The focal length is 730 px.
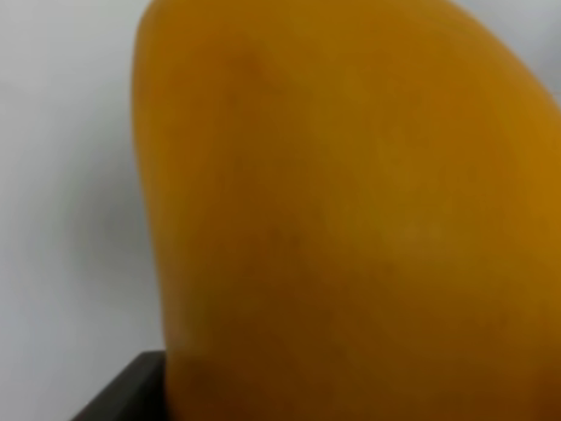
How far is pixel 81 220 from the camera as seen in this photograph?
0.206 m

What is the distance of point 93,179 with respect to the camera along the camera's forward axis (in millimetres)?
208

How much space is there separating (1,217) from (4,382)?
0.143 ft

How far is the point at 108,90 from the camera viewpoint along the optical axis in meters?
0.211

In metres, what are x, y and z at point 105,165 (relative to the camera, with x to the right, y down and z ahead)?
(-0.048, -0.013, 0.209)

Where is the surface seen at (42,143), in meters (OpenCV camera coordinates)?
(-0.064, -0.018, 0.206)

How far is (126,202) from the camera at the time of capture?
20.9cm

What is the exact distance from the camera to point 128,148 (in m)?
0.211

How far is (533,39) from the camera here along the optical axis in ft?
0.810

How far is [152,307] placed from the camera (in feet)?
0.680

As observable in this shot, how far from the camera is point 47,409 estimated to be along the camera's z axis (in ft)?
0.655

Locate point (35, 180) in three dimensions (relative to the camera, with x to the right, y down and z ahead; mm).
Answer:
(-66, -8, 205)

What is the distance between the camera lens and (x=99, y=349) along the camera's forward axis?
8.03 inches

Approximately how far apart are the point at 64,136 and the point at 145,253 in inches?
1.53

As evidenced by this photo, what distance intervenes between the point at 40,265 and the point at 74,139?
0.036 m
